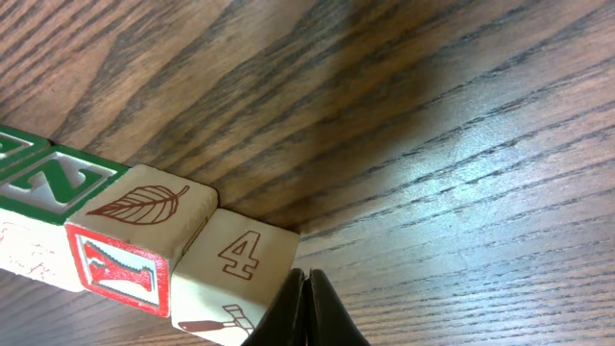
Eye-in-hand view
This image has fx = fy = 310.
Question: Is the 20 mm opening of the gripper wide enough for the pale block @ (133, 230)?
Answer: no

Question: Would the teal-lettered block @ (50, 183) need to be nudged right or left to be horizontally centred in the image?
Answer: right

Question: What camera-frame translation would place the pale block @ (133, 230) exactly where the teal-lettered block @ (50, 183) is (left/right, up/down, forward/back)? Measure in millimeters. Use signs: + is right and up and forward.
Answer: (-32, 12, 11)

